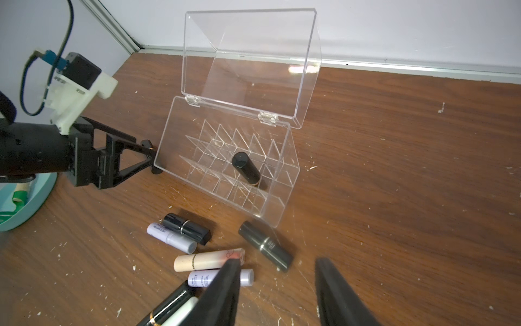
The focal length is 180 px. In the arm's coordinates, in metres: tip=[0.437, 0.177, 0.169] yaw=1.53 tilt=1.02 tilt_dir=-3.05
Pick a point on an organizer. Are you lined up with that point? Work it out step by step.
Organizer: pixel (259, 85)
Spot straight below the gripper: (296, 274)
Error right in the picture ≈ -0.052 m
Error up in the picture ≈ 0.318 m
Picture right, in the arm's axes = (cos(yaw), sin(yaw)) = (cos(1.53), sin(1.53)) = (0.041, 0.999)
Picture up, in the arm's axes = (-sin(yaw), cos(yaw)) = (-0.999, 0.041)
Move = error right × picture right + error up × picture up = -0.052 × (0.041, 0.999) + 0.318 × (-0.999, 0.041) = (-0.320, -0.039) m
Target = tip + move = (0.437, 0.177) + (-0.320, -0.039) = (0.117, 0.138) m
Distance to move = √((-0.320)² + (-0.039)²) = 0.322 m
Lined up (within 0.02 m)? 0.322 ≥ 0.02, so no
